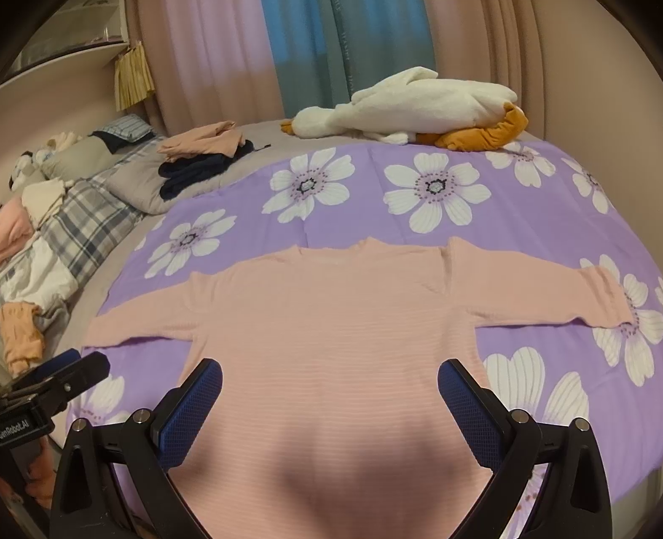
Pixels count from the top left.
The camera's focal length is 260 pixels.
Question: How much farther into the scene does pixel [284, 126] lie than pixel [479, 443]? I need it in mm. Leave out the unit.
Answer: 914

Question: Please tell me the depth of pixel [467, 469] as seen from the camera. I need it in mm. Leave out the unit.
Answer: 157

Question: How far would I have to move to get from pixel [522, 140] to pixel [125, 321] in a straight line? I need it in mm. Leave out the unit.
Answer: 1174

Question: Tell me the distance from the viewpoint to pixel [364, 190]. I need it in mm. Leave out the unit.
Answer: 543

